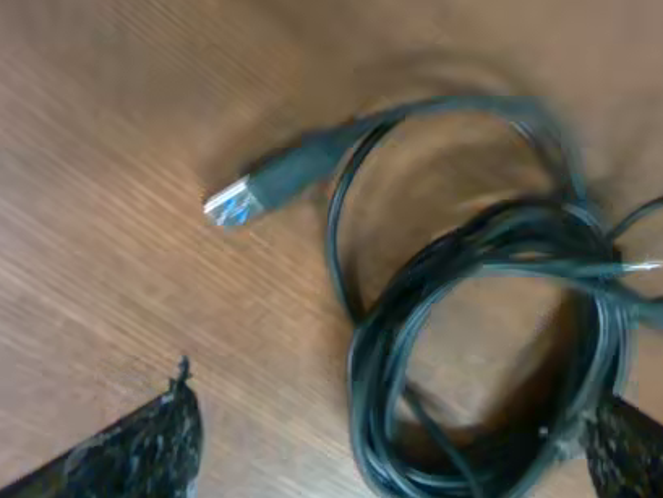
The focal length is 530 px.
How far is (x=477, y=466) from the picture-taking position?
17.2cm

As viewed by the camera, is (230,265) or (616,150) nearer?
(230,265)

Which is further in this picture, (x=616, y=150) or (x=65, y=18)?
(x=616, y=150)

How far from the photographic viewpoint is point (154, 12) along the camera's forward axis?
0.151 m

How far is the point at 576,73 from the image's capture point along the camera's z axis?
174 mm

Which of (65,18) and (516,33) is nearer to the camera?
(65,18)

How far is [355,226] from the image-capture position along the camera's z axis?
163mm

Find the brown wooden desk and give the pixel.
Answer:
[33, 133]

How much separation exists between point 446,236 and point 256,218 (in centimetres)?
5.9

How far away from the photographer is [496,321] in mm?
173

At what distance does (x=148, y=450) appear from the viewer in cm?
7.9

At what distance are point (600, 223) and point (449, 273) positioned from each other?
6.5 cm

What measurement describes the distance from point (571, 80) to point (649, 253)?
71 mm

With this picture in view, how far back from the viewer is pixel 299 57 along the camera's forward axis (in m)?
0.158

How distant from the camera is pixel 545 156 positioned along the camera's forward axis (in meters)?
0.173

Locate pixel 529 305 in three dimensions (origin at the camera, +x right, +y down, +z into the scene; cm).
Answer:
(6.8, 2.0, 17.5)

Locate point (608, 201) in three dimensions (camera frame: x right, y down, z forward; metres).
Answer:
(0.100, -0.017, 0.178)

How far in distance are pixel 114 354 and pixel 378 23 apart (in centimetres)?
12.3
